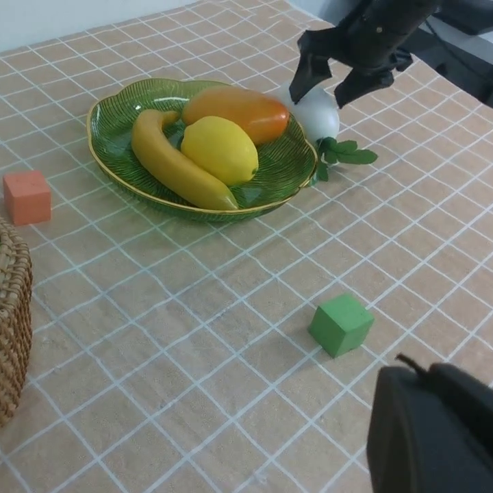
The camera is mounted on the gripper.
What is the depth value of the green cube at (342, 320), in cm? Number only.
53
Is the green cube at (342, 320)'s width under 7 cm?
Yes.
